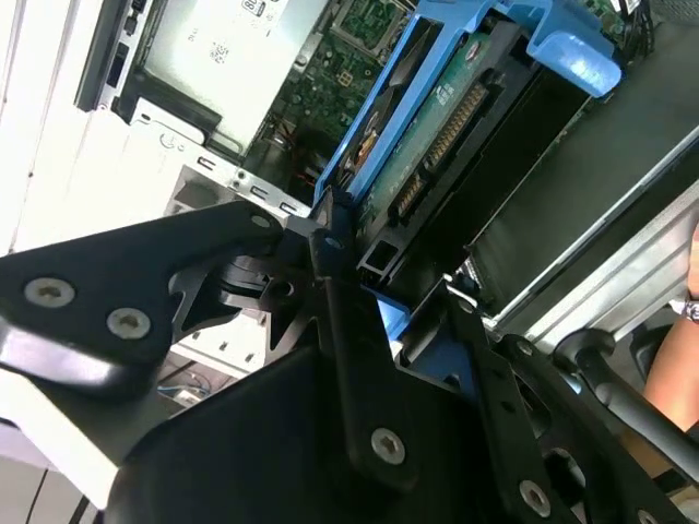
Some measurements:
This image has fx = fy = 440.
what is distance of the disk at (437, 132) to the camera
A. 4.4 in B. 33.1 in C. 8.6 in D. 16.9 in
A
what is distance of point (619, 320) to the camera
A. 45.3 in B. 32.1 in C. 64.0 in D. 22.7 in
D
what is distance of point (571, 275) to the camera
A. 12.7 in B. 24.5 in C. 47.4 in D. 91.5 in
A
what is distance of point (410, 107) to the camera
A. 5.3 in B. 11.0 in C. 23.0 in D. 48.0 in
A
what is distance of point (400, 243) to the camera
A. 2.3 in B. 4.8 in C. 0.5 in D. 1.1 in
B
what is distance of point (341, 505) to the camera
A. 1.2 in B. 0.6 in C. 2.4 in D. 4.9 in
C
